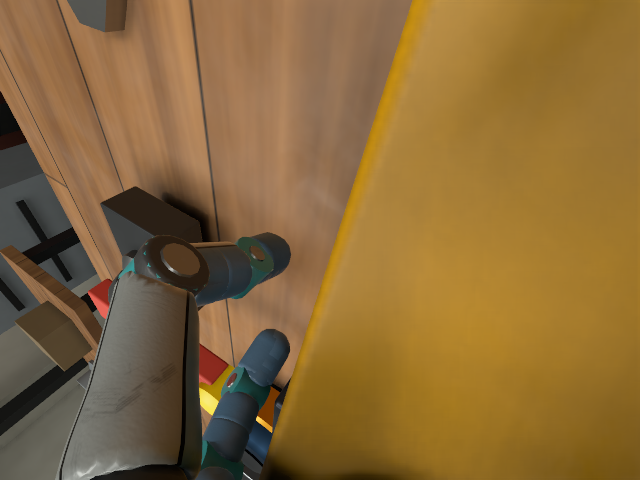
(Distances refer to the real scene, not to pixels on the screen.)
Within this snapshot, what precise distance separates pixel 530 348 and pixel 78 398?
17.455ft

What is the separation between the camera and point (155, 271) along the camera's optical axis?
0.200 feet

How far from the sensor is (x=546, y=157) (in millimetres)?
17

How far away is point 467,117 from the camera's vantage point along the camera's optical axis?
0.061ft

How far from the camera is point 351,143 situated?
0.18 meters

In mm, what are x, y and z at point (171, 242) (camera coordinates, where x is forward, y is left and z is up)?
(69, 32, -1)

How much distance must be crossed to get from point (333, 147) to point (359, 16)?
0.208 feet

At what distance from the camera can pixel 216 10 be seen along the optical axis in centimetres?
17.5

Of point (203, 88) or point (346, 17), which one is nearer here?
point (346, 17)

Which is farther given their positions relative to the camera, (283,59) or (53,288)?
(53,288)

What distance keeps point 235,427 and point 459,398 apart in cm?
10.3

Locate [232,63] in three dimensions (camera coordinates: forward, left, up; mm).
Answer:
(188, 51, 104)

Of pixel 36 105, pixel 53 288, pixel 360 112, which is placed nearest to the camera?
pixel 360 112

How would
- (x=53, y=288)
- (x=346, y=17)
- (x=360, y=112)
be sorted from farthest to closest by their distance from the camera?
1. (x=53, y=288)
2. (x=360, y=112)
3. (x=346, y=17)

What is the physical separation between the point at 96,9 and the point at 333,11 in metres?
0.16

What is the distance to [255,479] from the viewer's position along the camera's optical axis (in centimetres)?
47.4

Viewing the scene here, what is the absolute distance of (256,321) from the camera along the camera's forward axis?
14.27 inches

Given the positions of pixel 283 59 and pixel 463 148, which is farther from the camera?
pixel 283 59

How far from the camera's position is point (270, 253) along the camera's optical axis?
3.92 inches

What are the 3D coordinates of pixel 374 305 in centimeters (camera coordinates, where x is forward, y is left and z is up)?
(2.6, -0.4, -0.5)

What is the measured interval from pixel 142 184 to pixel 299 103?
222 millimetres

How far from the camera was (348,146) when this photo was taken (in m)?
0.18

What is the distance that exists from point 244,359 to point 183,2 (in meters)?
0.20
